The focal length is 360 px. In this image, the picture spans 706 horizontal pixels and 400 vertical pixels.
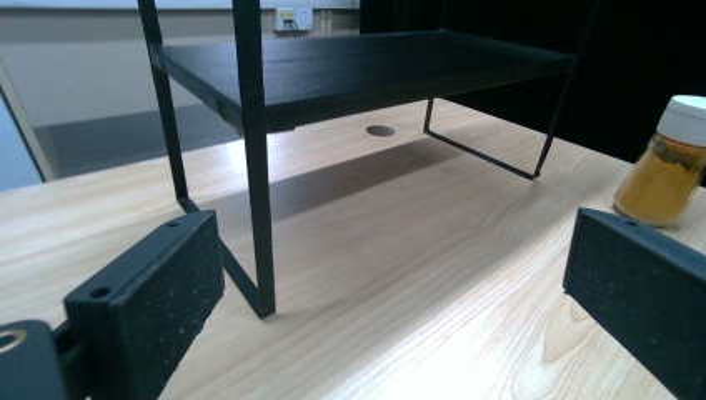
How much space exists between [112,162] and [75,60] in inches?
17.05

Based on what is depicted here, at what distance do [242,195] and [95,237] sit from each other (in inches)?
6.39

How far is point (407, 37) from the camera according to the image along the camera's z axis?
49.2 centimetres

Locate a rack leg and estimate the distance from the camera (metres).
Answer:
(258,207), 0.247 metres

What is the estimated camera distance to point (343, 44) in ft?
1.365

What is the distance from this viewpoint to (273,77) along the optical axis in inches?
10.87

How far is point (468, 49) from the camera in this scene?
445mm

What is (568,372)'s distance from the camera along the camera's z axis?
0.278m

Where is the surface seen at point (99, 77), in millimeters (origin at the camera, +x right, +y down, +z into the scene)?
(-948, -458, 1337)

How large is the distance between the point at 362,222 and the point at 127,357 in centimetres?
37.7

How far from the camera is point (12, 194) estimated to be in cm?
43.3

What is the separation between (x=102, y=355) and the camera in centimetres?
6.1

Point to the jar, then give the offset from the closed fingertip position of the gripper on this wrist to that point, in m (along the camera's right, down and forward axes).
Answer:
(670, 167), offset (0.393, -0.049, 0.342)

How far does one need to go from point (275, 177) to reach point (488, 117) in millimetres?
563

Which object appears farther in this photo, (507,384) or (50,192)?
(50,192)

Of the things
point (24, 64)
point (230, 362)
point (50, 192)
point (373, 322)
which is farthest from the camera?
point (24, 64)

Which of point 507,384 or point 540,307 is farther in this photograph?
point 540,307

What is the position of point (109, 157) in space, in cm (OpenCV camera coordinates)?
(-103.6, -18.2, 152.2)

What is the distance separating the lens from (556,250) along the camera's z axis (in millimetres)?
414
